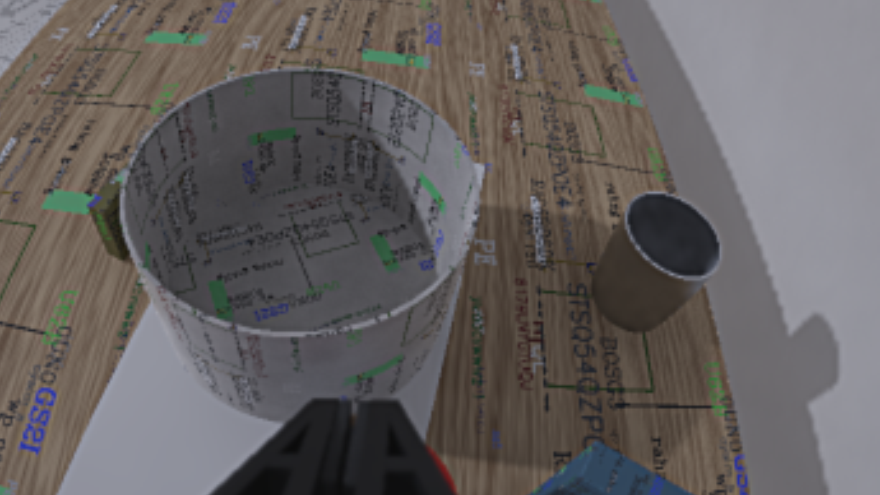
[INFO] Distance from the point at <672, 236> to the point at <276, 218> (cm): 30.0
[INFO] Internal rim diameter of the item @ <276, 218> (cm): 19.2
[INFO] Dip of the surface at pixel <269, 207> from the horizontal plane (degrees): 0
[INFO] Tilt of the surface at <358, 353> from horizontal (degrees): 90
